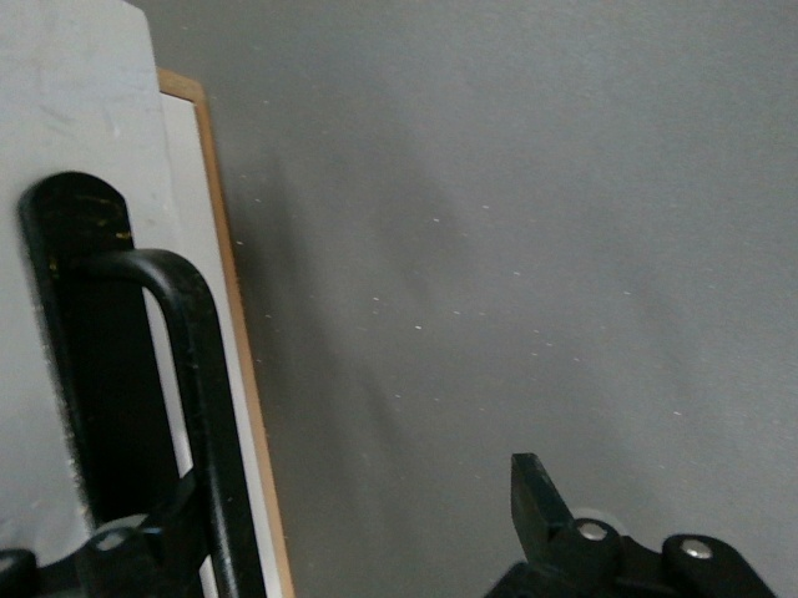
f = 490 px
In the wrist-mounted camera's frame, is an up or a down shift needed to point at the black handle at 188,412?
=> up
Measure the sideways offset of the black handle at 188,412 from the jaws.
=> 4.3 cm left
